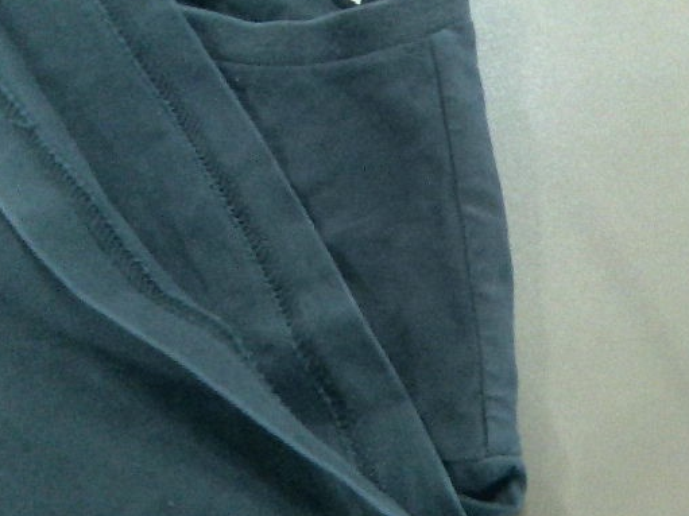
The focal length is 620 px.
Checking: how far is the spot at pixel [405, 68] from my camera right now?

19.7 cm.

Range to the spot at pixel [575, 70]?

About 19.9 cm from the camera.

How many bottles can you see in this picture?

None

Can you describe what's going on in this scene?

A dark blue-grey piece of cloth, likely a garment, lies folded in layers with its hems and stitching showing. It covers most of the left and middle of the view, while a plain, pale beige surface shows on the right.

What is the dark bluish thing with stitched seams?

A piece of folded fabric, probably a garment

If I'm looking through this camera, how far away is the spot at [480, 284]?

Looks like 17.9 cm.

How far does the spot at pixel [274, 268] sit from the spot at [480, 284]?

That's roughly 6.2 cm.

